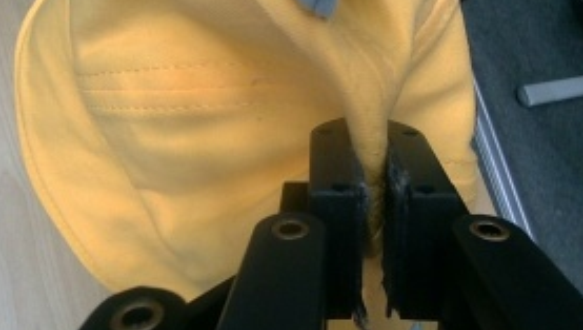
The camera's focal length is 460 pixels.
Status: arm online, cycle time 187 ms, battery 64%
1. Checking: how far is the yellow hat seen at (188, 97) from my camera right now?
129 millimetres.
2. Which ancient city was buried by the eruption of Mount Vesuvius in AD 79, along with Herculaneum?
Pompeii
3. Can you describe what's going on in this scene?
A black gripper is pinching a fold of a yellow fabric item that looks like a hat. The item rests on a pale, wood-like surface, with a dark grey area and a light grey bar-like object off to the right.
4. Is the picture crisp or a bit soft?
A bit soft and grainy.
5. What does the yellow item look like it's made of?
It seems to be made of stitched woven fabric, perhaps cotton.
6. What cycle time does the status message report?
The reported cycle time is 187 ms.
